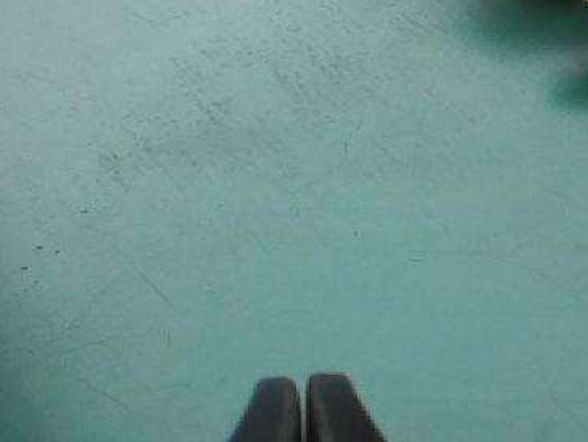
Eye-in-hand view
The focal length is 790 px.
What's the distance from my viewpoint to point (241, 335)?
13.1 inches
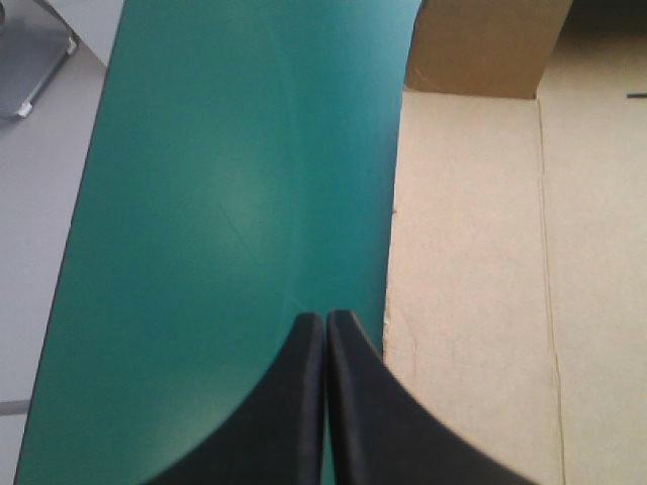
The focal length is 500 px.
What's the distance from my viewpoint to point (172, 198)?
15.9 inches
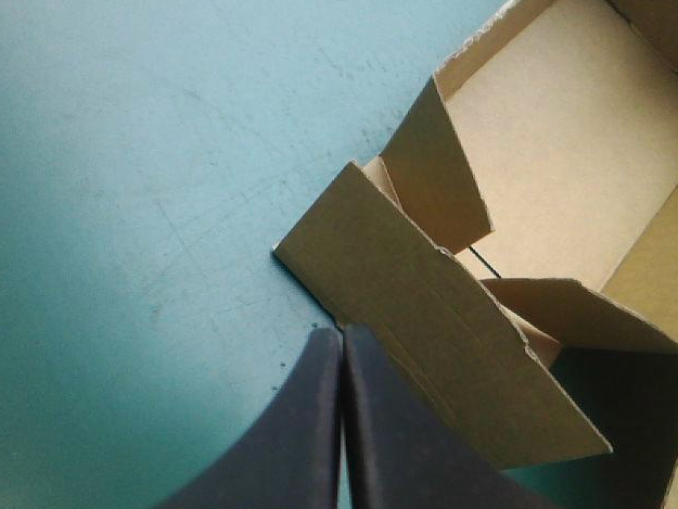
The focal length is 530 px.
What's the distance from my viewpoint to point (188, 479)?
11.4 inches
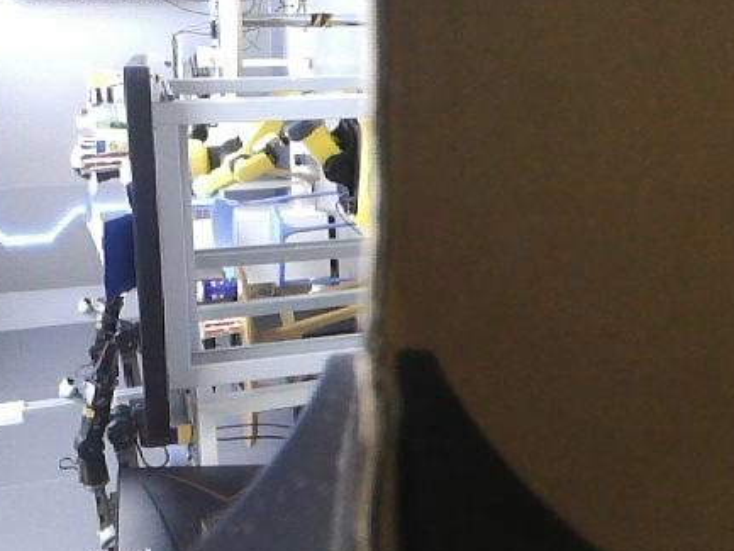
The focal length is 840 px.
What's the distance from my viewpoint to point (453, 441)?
3.6 inches
